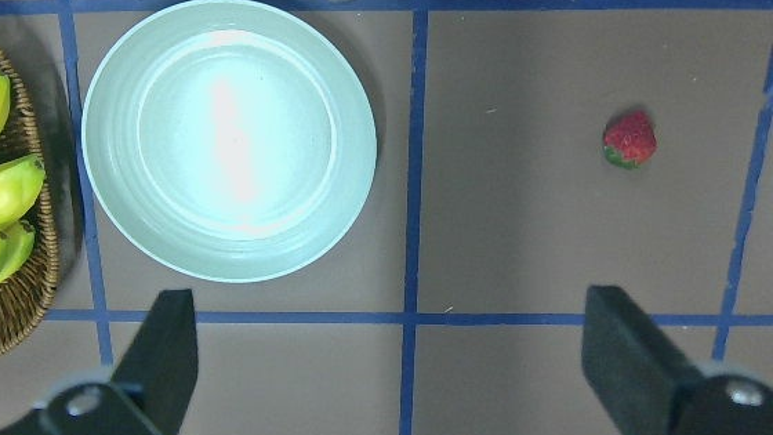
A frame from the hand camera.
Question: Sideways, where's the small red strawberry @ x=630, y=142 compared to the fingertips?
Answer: right 17.0 centimetres

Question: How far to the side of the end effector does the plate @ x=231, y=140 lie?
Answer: left 9.5 centimetres

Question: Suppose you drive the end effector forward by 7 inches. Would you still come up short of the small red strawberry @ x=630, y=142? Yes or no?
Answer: yes

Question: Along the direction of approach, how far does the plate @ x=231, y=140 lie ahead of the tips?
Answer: 28.8 centimetres

